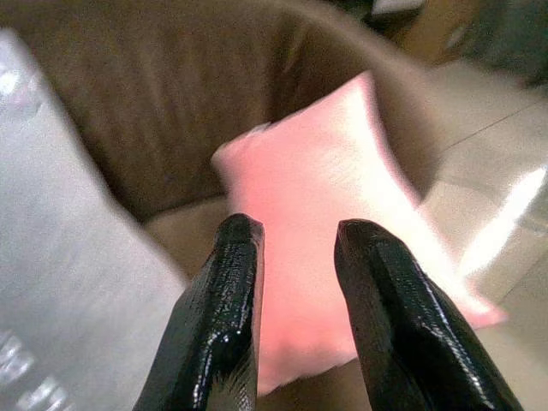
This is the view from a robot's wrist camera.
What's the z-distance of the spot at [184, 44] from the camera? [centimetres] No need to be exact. around 54 centimetres
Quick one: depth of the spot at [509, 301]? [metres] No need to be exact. around 0.91 metres
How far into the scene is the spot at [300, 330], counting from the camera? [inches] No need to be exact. around 14 inches
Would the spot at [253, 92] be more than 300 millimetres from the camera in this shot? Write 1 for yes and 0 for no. 1
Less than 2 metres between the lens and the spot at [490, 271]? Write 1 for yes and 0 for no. 1
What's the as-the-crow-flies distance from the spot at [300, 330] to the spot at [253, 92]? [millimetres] around 397 millimetres
